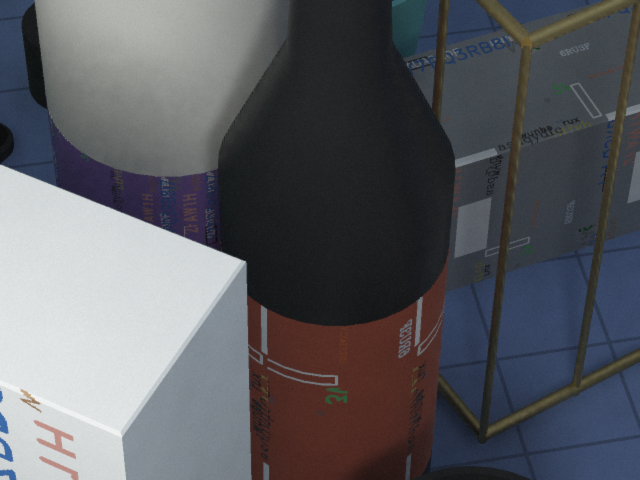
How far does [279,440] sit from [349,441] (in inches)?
0.98

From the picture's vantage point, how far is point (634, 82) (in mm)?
863

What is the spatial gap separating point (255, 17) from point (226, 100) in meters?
0.033

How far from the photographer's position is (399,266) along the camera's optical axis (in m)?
0.670

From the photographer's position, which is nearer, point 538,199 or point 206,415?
point 206,415

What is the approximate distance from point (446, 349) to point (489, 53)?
122 millimetres

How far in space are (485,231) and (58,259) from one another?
1.197 feet

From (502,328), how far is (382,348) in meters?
0.188

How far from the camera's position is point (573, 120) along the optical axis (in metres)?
0.848

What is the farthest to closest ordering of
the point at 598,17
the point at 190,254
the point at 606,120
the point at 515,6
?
the point at 515,6
the point at 606,120
the point at 598,17
the point at 190,254

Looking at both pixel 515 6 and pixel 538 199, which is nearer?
pixel 538 199

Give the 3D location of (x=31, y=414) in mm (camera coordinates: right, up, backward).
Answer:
(-68, -41, -506)

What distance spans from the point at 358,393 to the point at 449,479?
0.136ft

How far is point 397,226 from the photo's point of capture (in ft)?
2.158

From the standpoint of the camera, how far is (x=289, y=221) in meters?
0.655

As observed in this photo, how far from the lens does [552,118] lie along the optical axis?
2.784 feet

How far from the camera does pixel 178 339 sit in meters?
0.512

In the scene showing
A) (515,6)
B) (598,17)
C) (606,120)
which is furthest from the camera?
(515,6)

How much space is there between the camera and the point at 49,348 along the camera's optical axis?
51.0 cm

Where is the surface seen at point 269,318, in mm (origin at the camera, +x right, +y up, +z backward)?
(-16, -25, -690)

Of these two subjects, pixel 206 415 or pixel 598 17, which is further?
pixel 598 17

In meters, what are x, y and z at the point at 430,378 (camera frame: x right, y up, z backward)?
(0.038, -0.048, -0.737)

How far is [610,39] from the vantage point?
2.885 ft
